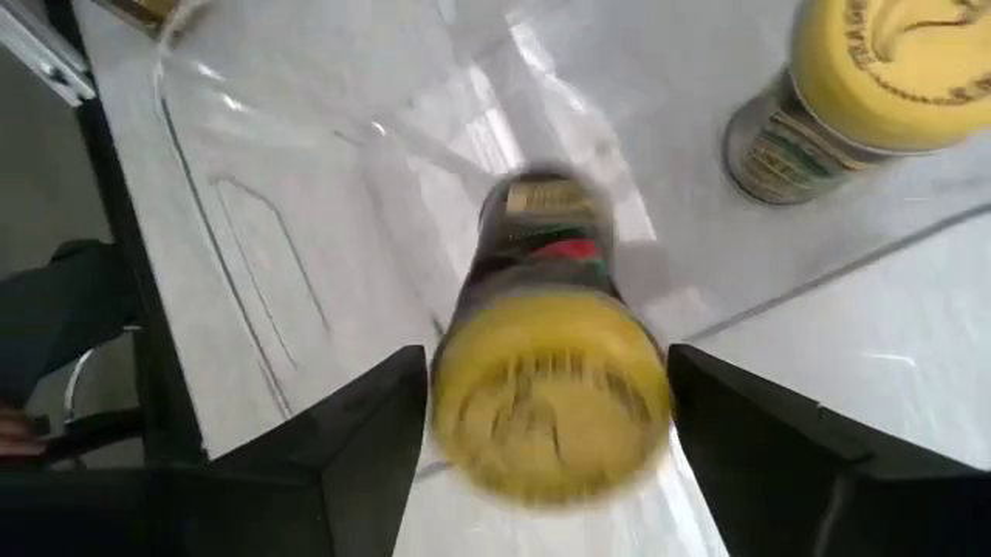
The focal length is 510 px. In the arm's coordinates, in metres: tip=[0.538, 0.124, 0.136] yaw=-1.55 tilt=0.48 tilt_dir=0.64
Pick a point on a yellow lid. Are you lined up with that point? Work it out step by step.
Yellow lid: at (552, 395)
Going straight down, the gripper lands at: (551, 364)
Error right in the image ≈ 0.004 m
Error up in the image ≈ -0.001 m
Image right, in the arm's axes = (cos(yaw), sin(yaw)) = (cos(-1.55), sin(-1.55)) = (0.021, -1.000)
Image up, in the arm's axes = (-sin(yaw), cos(yaw)) = (1.000, 0.021)
Move = error right * image right + error up * image up = 0.004 * (0.021, -1.000) + (-0.001) * (1.000, 0.021) = (-0.001, -0.004) m
Goal = tip + move = (0.538, 0.124) + (-0.001, -0.004) = (0.537, 0.120) m
Distance to move = sqrt((-0.001)^2 + (-0.004)^2) = 0.004 m
Lined up (within 0.02 m)? 0.004 < 0.02, so yes
